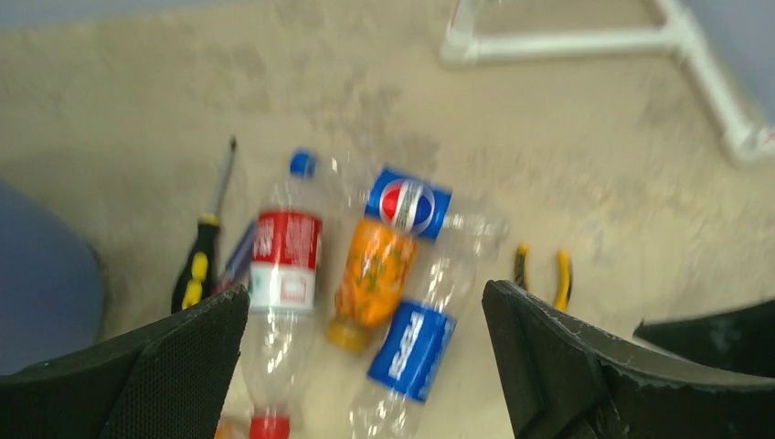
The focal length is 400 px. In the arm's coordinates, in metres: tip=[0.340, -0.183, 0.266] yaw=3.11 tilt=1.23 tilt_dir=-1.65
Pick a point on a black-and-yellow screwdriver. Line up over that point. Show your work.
Black-and-yellow screwdriver: pixel (195, 283)
Going straight down, the gripper lands at: (350, 341)
Offset right in the image ≈ -0.143 m
Offset up in the image ≈ 0.049 m
Image right, in the arm's axes = (cos(yaw), sin(yaw)) = (cos(3.11), sin(3.11)) = (-1.000, 0.032)
Image up, in the arm's axes = (-sin(yaw), cos(yaw)) = (-0.032, -1.000)
Move = offset right · image right + offset up · image up = -0.143 · (-1.000, 0.032) + 0.049 · (-0.032, -1.000) = (0.141, -0.054) m
New position = tip + move = (0.340, -0.183) + (0.141, -0.054) = (0.481, -0.237) m
Length of the move = √(0.141² + (-0.054)²) = 0.151 m
Lined up to begin with (within 0.02 m)? 0.151 ≥ 0.02, so no
